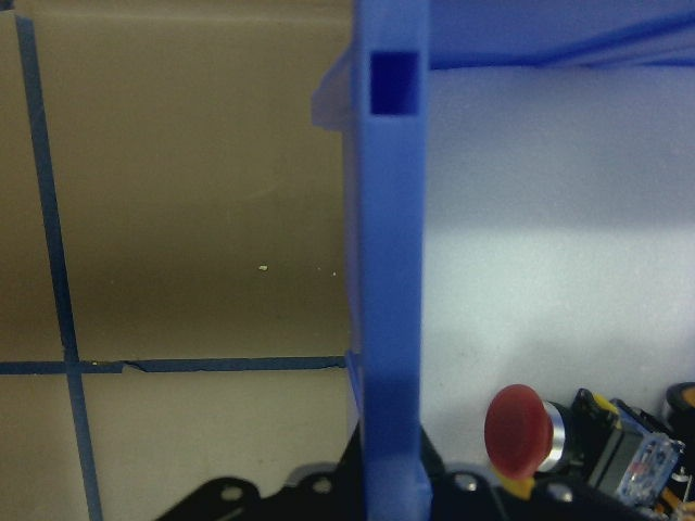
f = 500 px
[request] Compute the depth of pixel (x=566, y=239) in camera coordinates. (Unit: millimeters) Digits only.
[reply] 212
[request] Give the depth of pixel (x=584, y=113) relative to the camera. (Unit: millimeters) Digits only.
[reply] 203
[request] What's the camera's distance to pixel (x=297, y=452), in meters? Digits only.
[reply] 0.395
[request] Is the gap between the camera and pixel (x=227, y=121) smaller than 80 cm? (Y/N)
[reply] Y
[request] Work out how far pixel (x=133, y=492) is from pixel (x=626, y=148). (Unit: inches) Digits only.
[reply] 16.2
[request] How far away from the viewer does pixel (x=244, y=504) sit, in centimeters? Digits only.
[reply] 11.1
